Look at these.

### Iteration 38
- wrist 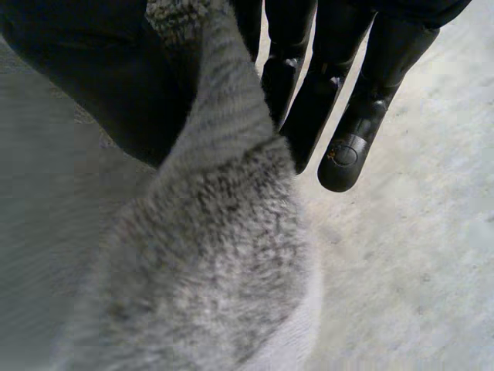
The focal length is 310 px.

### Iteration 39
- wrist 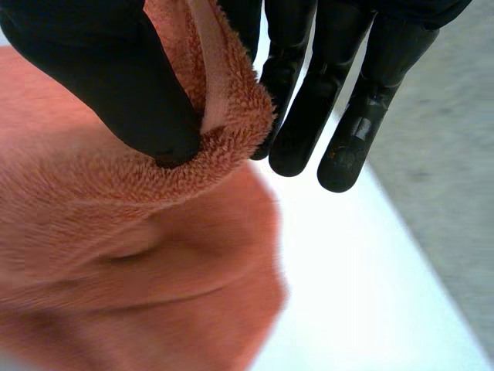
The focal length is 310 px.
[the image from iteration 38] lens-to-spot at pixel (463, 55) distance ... 69.0cm
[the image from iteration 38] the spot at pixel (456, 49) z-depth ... 69.5cm
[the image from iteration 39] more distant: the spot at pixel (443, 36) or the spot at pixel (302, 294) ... The spot at pixel (443, 36)
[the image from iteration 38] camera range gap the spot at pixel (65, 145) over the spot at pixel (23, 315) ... 8.5cm
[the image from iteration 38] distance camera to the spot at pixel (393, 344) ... 50.5cm
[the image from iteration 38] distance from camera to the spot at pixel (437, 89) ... 65.9cm
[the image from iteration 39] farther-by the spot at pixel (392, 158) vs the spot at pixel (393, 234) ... 8.0cm
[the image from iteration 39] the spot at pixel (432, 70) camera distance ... 54.5cm
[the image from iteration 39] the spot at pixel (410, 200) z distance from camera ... 59.6cm
